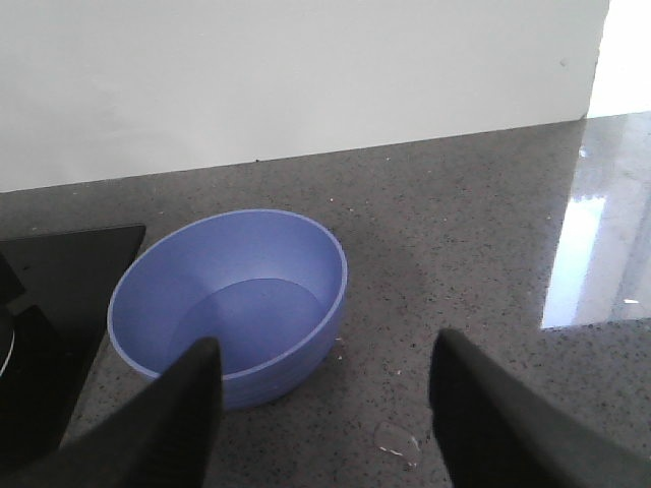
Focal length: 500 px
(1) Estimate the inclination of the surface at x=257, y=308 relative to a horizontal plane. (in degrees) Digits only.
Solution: 4
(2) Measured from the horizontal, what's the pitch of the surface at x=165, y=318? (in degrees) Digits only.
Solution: 67
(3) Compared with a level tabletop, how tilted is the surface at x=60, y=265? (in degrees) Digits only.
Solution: 1
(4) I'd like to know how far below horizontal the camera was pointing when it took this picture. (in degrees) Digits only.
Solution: 40
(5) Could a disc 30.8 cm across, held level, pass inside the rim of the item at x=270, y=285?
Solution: No.
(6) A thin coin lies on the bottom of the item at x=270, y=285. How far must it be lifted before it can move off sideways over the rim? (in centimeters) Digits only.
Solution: 6.4
